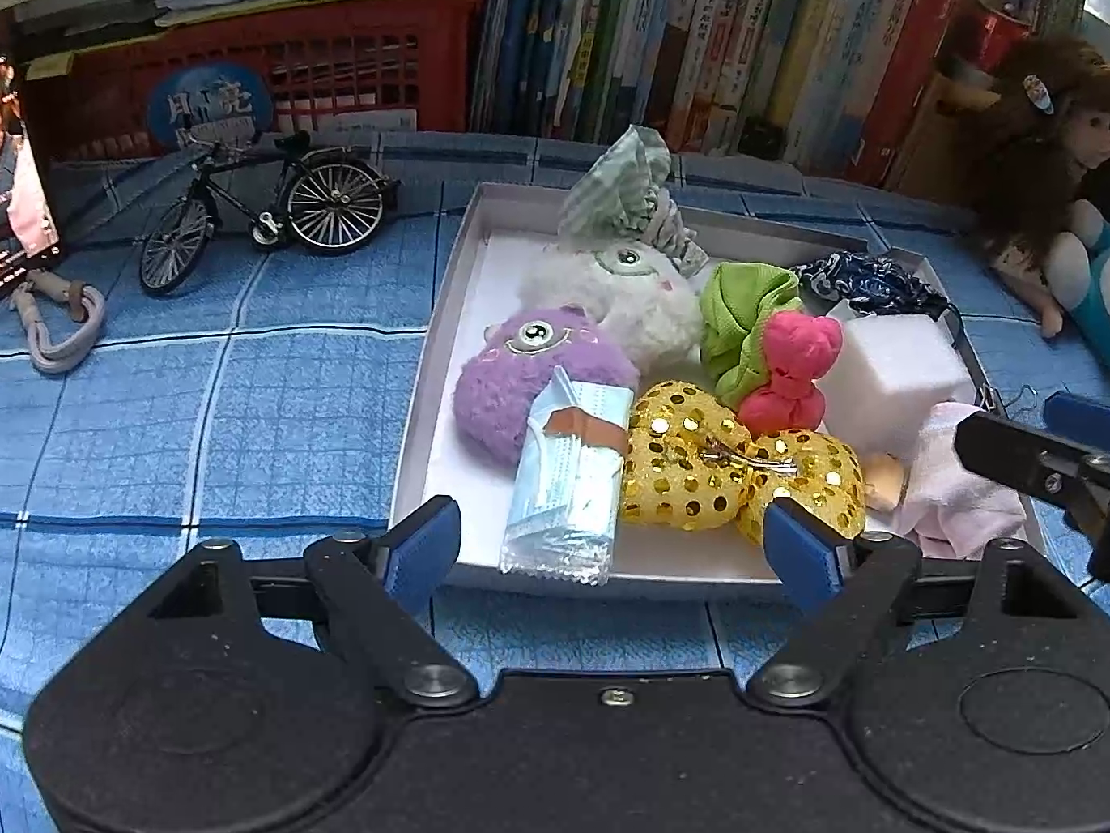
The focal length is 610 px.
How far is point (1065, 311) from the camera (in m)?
0.427
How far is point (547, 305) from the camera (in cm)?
28.2
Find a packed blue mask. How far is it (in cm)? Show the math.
Pixel: (568, 477)
Edges: (517, 466), (621, 482)
Apparent size = √((621 - 517)² + (482 - 466)²) = 105 px
Actual size ≈ 3.8 cm
Depth = focal length × actual size / apparent size = 610 × 3.8 / 105 = 22.1 cm
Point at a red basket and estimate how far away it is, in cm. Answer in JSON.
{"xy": [297, 60], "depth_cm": 31.4}
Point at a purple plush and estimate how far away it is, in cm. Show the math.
Pixel: (508, 376)
Edges: (455, 427), (602, 333)
Apparent size = √((602 - 455)² + (427 - 333)²) = 174 px
Actual size ≈ 7.7 cm
Depth = focal length × actual size / apparent size = 610 × 7.7 / 174 = 27.0 cm
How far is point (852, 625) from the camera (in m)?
0.070
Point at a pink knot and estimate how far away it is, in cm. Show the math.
Pixel: (791, 368)
Edges: (775, 433), (804, 312)
Apparent size = √((804 - 775)² + (433 - 312)²) = 124 px
Actual size ≈ 5.5 cm
Depth = focal length × actual size / apparent size = 610 × 5.5 / 124 = 27.1 cm
